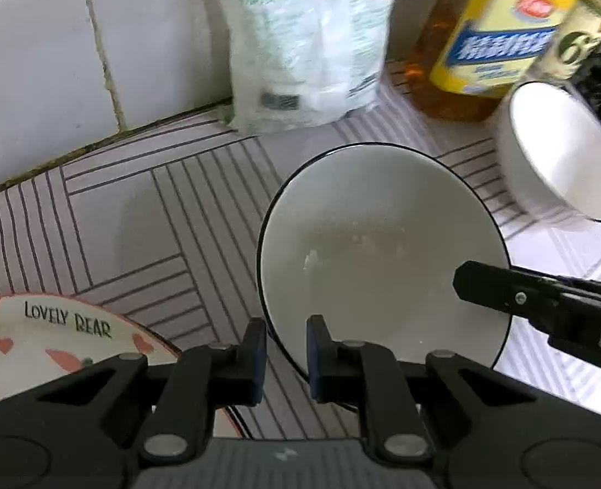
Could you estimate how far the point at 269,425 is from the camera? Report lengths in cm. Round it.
20 centimetres from the camera.
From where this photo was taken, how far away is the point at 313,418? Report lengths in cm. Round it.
21 centimetres from the camera.
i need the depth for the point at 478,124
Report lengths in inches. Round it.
The camera is 12 inches from the point at 478,124.
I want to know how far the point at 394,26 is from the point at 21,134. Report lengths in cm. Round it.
roughly 27 centimetres
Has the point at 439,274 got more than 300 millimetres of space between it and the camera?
No
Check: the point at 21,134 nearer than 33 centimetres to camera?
Yes
